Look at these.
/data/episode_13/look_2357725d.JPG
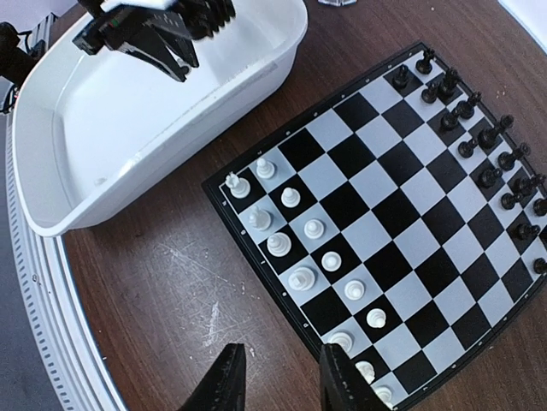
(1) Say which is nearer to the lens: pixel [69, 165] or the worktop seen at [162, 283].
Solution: the worktop seen at [162, 283]
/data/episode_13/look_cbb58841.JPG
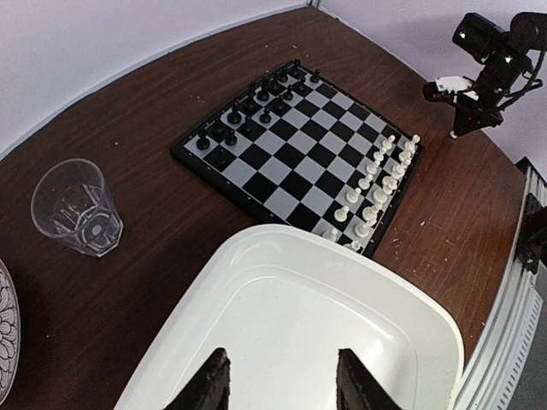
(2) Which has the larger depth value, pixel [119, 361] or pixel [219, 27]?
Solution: pixel [219, 27]
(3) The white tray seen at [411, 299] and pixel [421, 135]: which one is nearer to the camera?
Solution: the white tray seen at [411, 299]
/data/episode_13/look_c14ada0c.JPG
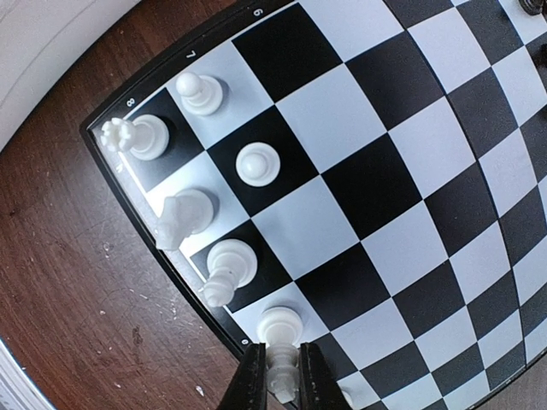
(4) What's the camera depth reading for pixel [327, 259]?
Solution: 11.4 centimetres
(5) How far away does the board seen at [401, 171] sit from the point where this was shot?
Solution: 10.7 centimetres
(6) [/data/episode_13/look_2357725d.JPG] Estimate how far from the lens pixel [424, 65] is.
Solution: 24.3 centimetres
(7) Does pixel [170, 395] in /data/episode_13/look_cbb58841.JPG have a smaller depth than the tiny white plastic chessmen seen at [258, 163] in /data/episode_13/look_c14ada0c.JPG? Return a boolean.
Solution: false
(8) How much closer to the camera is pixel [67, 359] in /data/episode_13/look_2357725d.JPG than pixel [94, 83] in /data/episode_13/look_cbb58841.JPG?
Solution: 11.8 centimetres
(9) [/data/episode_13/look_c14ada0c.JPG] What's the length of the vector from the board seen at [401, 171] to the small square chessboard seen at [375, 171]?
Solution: 1.1 centimetres
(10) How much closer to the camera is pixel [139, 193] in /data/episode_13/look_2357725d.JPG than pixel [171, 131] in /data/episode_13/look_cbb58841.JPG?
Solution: 10.1 centimetres
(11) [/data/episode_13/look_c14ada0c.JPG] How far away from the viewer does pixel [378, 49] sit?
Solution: 9.9 centimetres
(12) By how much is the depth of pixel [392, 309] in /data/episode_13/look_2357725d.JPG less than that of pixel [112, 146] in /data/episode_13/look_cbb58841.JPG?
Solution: 12.8 centimetres
